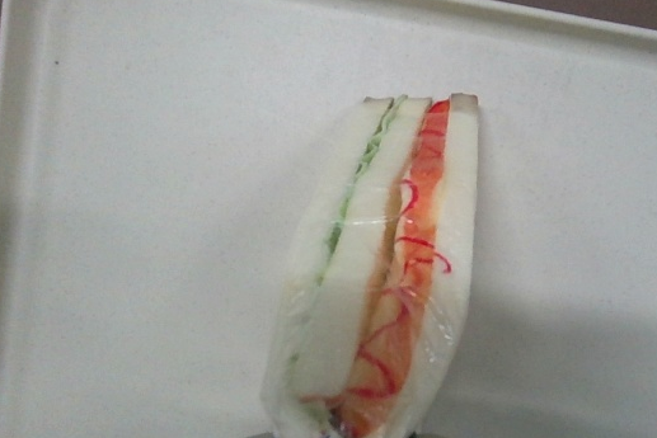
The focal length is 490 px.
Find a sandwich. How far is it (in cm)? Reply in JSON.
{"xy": [380, 273], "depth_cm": 13.8}
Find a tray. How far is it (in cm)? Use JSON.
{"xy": [646, 197], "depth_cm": 20.2}
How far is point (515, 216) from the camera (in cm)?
20.6
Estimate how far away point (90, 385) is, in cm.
22.5
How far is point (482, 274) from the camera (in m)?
0.209
